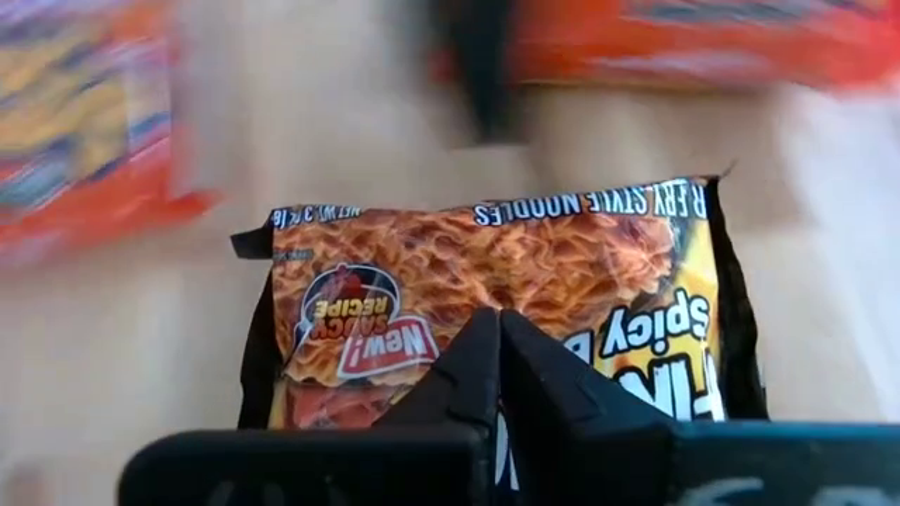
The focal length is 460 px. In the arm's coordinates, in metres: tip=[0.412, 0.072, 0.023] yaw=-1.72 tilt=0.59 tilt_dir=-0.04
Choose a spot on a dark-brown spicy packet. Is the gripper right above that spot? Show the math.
Dark-brown spicy packet: pixel (492, 300)
Where the gripper would land: (501, 338)
Gap right in the picture ≈ -0.003 m
Gap up in the picture ≈ 0.009 m
Picture right, in the arm's axes = (cos(yaw), sin(yaw)) = (cos(-1.72), sin(-1.72)) = (-0.149, -0.989)
Picture up, in the arm's axes = (-sin(yaw), cos(yaw)) = (0.989, -0.149)
Move = gap right · picture right + gap up · picture up = -0.003 · (-0.149, -0.989) + 0.009 · (0.989, -0.149) = (0.009, 0.002) m
Goal = tip + move = (0.412, 0.072) + (0.009, 0.002) = (0.421, 0.074) m
Length of the move = √(0.009² + 0.002²) = 0.009 m
Lined up (within 0.02 m)? 0.009 < 0.02, so yes
